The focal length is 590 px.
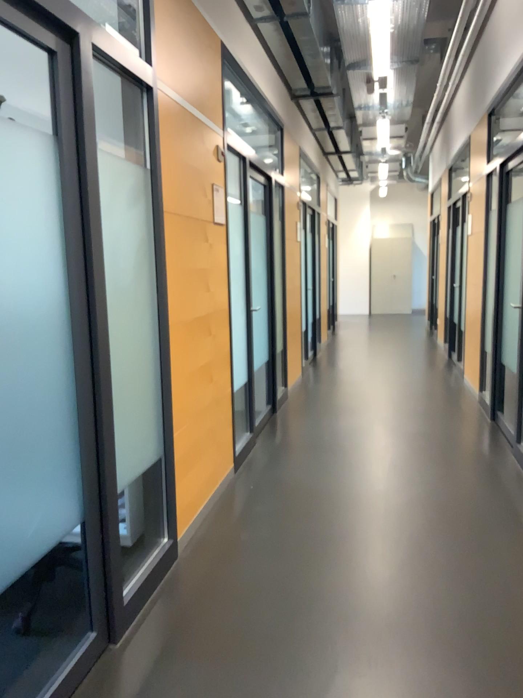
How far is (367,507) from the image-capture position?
3211 mm

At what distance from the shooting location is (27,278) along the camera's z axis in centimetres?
165

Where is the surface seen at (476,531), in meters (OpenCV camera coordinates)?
(1.06, 0.91, 2.89)

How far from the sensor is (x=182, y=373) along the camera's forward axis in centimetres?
282

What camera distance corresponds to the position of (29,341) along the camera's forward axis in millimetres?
1657

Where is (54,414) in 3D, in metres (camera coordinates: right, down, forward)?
(-0.64, 0.21, 1.79)

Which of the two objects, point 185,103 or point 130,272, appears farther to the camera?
point 185,103

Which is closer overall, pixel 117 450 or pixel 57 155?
pixel 57 155

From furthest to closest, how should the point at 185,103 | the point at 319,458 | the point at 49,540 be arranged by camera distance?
1. the point at 319,458
2. the point at 185,103
3. the point at 49,540

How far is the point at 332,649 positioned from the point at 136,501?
1175 mm

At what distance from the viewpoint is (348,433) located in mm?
4566

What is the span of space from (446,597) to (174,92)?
2477mm

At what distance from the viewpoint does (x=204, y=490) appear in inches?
127

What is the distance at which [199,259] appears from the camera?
303cm

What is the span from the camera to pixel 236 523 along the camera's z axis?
120 inches

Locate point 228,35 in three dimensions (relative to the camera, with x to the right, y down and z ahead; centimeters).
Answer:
(-20, -186, 350)

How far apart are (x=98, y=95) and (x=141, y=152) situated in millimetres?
453

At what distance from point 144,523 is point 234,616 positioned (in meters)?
0.77

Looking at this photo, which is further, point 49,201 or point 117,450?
point 117,450

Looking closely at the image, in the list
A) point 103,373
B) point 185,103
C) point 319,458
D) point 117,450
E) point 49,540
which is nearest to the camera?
point 49,540

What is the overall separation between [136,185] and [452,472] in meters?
2.59

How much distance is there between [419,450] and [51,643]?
2.78 m

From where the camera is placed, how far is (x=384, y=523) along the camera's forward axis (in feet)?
9.86
